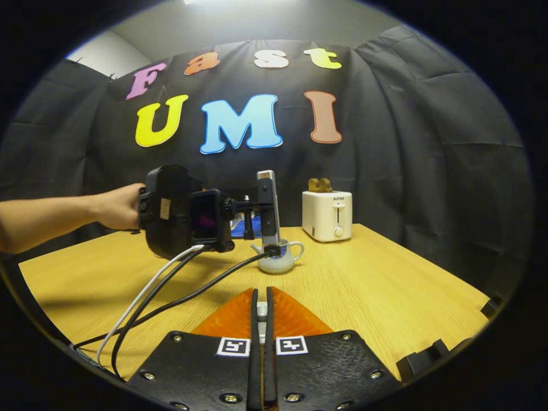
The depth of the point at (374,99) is six hundred forty-eight millimetres.
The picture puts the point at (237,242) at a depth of five hundred seventy-four millimetres.
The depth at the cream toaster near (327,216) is five hundred thirteen millimetres.
